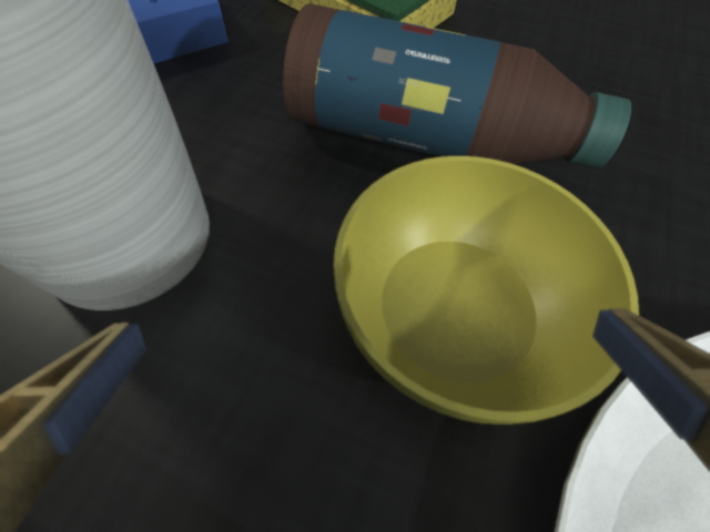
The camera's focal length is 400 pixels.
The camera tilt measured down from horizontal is 59°.
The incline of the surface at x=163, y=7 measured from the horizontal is 0°.
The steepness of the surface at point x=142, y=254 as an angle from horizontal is 86°.
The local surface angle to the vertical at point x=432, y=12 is 0°.
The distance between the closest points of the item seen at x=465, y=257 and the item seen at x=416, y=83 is 0.7 in.
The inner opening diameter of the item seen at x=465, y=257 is 3.6 in.
